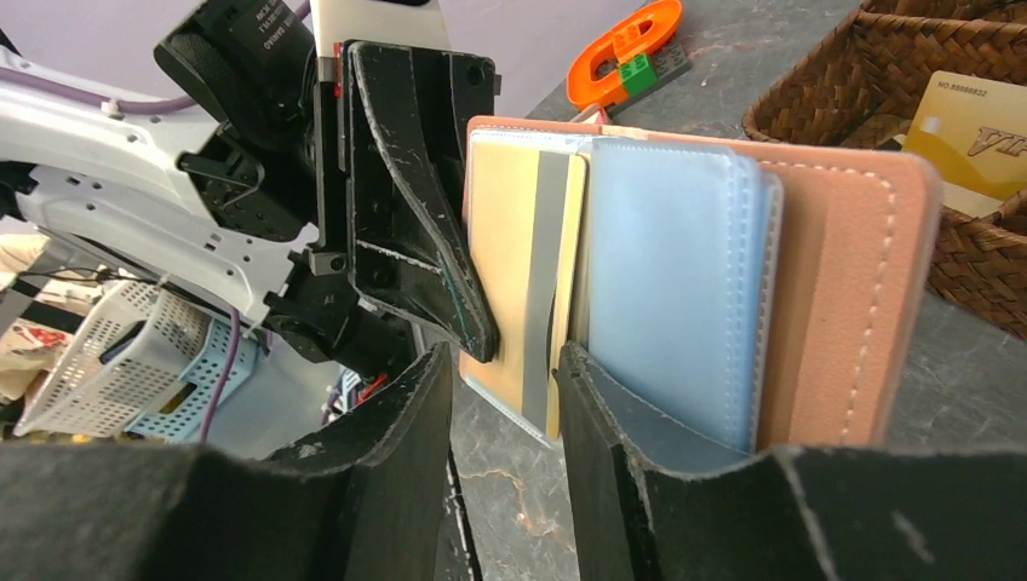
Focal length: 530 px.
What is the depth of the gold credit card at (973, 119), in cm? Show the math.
Physical size ≈ 5.4 cm
Edges: (961, 186), (981, 79)
Apparent size = sqrt((981 - 961)^2 + (186 - 79)^2) = 109 px
Distance = focal length * physical size / apparent size = 530 * 5.4 / 109 = 26.3 cm
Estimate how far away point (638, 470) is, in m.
0.061
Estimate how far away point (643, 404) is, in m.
0.097
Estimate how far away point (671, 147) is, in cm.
10.1
